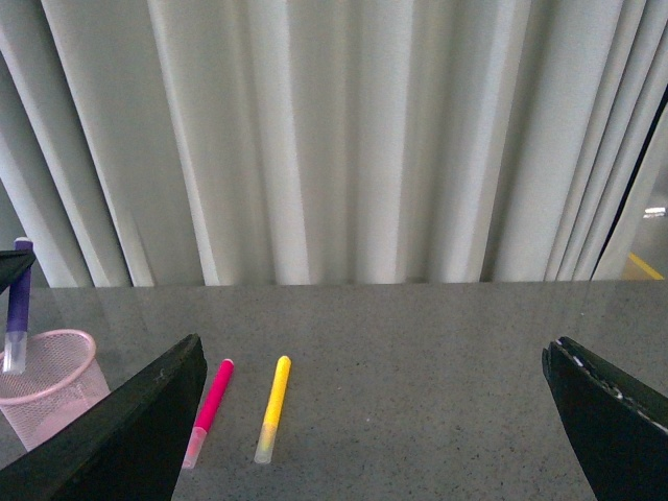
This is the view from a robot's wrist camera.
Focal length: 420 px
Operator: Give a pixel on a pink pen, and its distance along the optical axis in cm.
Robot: column 208, row 412, 43 centimeters
